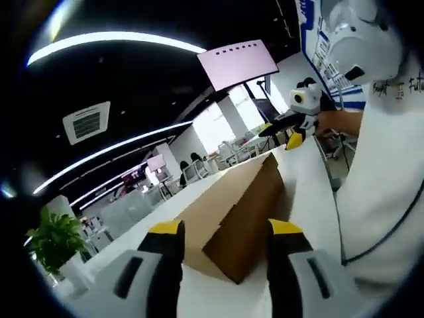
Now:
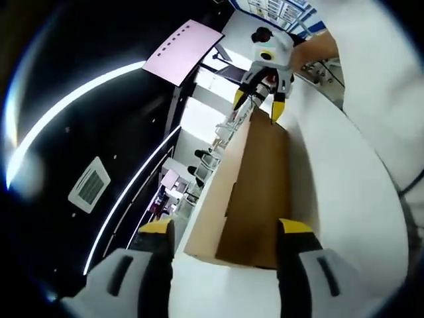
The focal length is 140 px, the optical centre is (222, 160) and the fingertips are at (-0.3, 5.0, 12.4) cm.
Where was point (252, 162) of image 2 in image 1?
[251, 195]
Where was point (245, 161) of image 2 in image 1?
[247, 192]
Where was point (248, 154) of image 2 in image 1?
[251, 188]
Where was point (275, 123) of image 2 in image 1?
[278, 171]
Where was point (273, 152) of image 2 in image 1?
[267, 195]
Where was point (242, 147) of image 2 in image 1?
[249, 180]
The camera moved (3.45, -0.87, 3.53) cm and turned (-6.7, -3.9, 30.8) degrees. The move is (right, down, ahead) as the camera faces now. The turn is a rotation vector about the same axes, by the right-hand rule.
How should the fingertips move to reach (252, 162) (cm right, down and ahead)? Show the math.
Match in image 1: (251, 195)
Lens distortion: too large to triangulate
Estimated depth ≈ 18.0 cm
Right of the camera = (x − centre x) × depth / focal length = (252 − 222) × 18.0 / 140 = 3.9 cm
Down from the camera = (y − centre y) × depth / focal length = (162 − 160) × 18.0 / 140 = 0.3 cm
From the fingertips = (right, down, depth) − fingertips = (3.9, 0.3, 18.0) − (-0.3, 5.0, 12.4) = (4.2, -4.7, 5.6) cm
Would the fingertips close on that exact spot? no
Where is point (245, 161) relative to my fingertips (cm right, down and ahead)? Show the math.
Match in image 1: (247, 192)
Lens distortion: small
Without the rotation = (247, 192) rotated by (6.7, 3.9, -30.8) degrees = (265, 157)
Parallax in x = 265 − 245 = 20 px
Pixels from centre = 265 − 222 = 43 px
Depth = (focal length × move right − pixels from centre × move ahead) / parallax = (140 × 3.45 − 43 × 3.53) / 20 = (483 − 151.79) / 20 = 331.21 / 20 = 16.6 cm
Right of the camera = (x − centre x) × depth / focal length = (245 − 222) × 16.6 / 140 = 2.7 cm
Down from the camera = (y − centre y) × depth / focal length = (161 − 160) × 16.6 / 140 = 0.1 cm
From the fingertips = (right, down, depth) − fingertips = (2.7, 0.1, 16.6) − (-0.3, 5.0, 12.4) = (3.0, -4.9, 4.2) cm
Would the fingertips close on that exact spot? no
